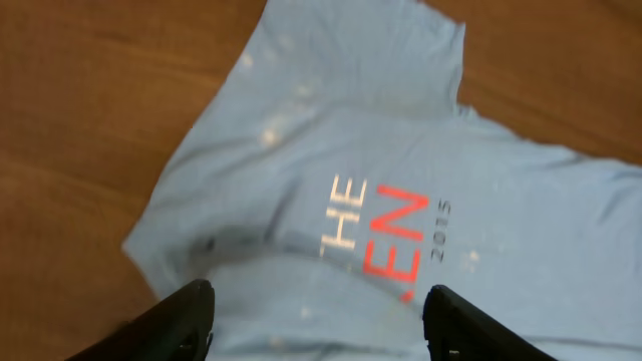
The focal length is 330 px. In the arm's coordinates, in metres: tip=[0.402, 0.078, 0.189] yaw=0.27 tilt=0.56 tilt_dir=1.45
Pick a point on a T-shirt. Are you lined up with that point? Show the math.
T-shirt: pixel (346, 196)
Going straight down, the gripper lands at: (268, 232)
Offset right in the image ≈ 0.070 m
Offset up in the image ≈ 0.032 m
Image right, in the arm's axes = (cos(yaw), sin(yaw)) = (cos(0.27), sin(0.27)) = (0.964, 0.267)
Image up, in the arm's axes = (-sin(yaw), cos(yaw)) = (-0.267, 0.964)
Move = offset right × image right + offset up × image up = 0.070 × (0.964, 0.267) + 0.032 × (-0.267, 0.964) = (0.059, 0.050) m
Goal = tip + move = (0.402, 0.078) + (0.059, 0.050) = (0.461, 0.128) m
Length of the move = √(0.059² + 0.050²) = 0.077 m
Lined up (within 0.02 m)? 0.077 ≥ 0.02, so no
